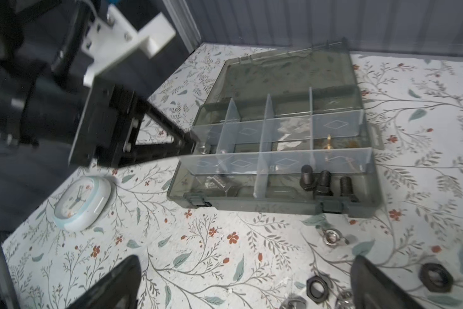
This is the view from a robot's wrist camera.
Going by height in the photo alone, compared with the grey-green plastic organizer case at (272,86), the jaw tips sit lower.
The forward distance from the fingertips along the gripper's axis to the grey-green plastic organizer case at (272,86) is 42.9 centimeters.
